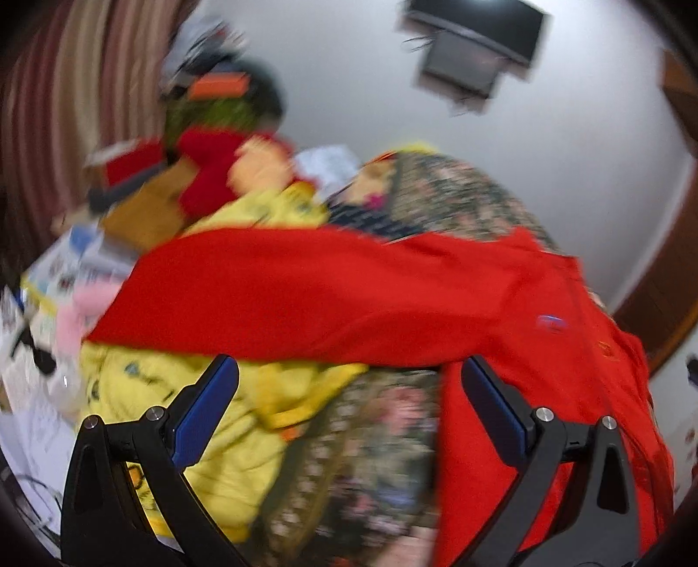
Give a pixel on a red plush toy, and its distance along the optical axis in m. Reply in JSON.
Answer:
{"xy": [217, 170], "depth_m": 0.374}

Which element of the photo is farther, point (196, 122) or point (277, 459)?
point (196, 122)

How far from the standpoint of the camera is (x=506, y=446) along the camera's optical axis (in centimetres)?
6.7

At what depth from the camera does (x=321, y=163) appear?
0.871 metres

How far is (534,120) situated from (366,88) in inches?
38.57

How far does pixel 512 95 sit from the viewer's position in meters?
1.001

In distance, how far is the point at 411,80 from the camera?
111.6 centimetres

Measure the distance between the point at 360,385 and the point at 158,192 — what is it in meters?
0.543

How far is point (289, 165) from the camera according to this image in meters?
0.477

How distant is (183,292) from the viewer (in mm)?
233

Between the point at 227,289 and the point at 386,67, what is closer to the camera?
the point at 227,289

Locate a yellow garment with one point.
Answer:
(174,392)

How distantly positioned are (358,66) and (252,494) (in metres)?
1.681

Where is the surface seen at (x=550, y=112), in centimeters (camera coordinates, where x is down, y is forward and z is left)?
(-96.3, 96.8, -115.1)

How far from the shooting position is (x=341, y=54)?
3.580 feet

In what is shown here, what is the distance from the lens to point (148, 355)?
0.647 ft

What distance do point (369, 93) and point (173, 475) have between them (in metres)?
1.605

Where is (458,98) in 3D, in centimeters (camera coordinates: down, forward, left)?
(-98.7, 111.4, -59.0)

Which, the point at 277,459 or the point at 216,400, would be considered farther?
the point at 277,459
